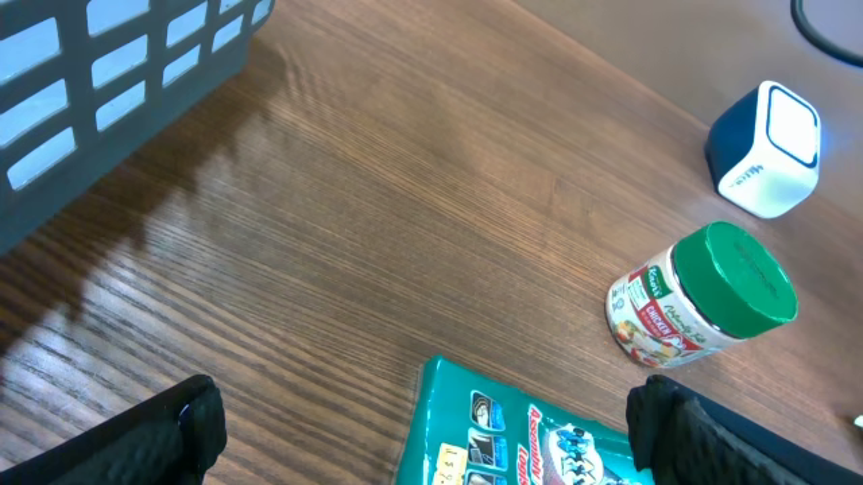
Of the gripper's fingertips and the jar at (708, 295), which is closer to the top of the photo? The jar at (708, 295)
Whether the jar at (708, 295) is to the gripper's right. Yep
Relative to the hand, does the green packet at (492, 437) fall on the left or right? Right
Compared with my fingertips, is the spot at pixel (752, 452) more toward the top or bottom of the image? Bottom
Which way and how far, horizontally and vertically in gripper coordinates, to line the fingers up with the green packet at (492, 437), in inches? 1.1 inches right, 3.6 inches down
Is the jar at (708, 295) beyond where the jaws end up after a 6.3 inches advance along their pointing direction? Nope
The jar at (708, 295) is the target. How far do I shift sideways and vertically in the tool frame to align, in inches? 5.8 inches right, 2.2 inches down
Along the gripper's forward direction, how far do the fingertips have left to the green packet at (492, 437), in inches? About 2.6 inches
